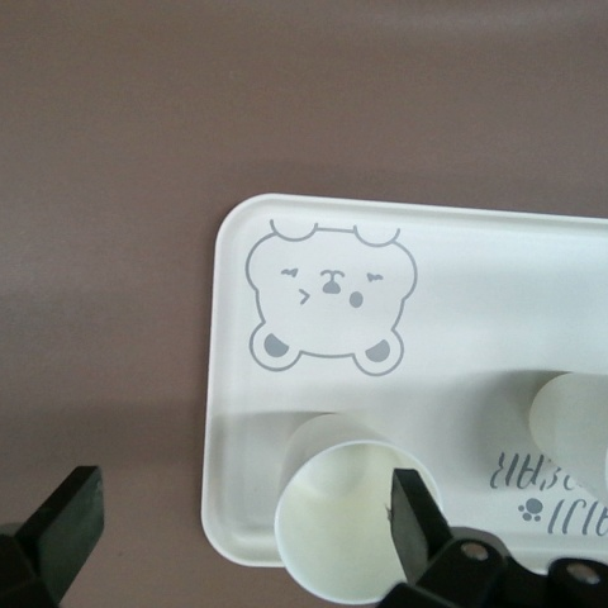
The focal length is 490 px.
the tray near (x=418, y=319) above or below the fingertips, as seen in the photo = above
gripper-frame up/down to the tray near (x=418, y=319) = 4.4 centimetres up
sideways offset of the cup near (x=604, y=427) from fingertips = 16.7 centimetres to the right
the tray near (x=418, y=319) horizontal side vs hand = right
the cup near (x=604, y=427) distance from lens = 23.3 centimetres
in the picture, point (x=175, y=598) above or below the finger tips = below
